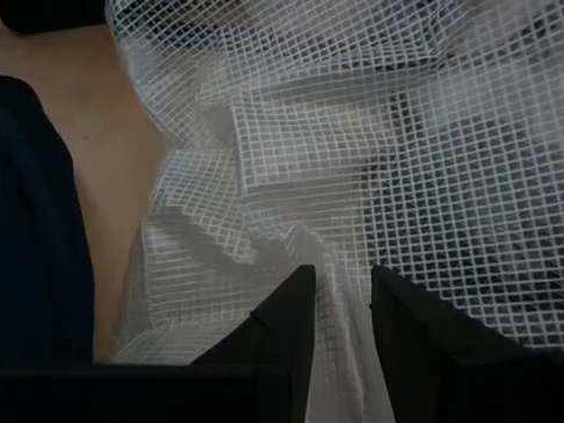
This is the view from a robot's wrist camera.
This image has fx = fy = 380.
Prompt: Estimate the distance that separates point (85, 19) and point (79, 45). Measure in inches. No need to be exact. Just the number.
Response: 1

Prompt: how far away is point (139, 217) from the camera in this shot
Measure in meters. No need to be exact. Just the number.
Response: 0.17

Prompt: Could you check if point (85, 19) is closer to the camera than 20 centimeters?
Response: no

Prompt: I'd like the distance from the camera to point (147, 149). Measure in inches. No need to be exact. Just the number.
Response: 8

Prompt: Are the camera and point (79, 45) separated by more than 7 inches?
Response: yes

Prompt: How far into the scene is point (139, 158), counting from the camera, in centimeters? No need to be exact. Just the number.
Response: 20

